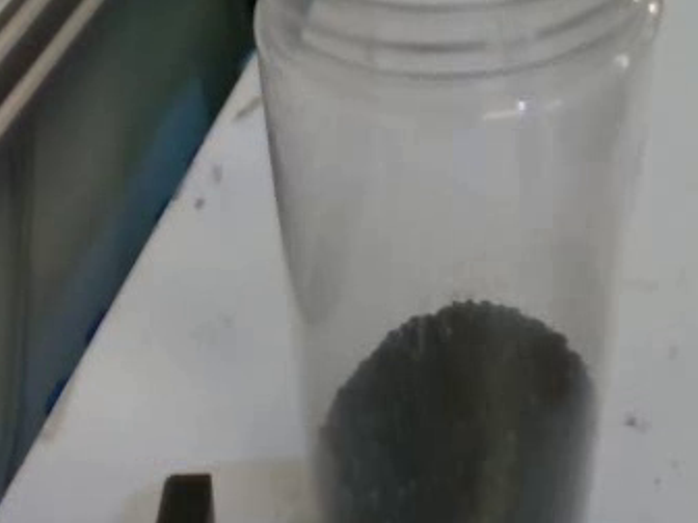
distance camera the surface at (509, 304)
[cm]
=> 21.0
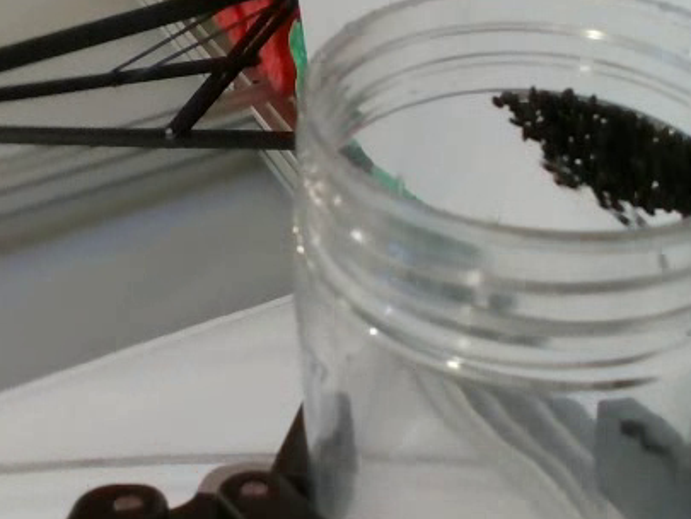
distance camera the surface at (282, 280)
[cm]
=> 98.3
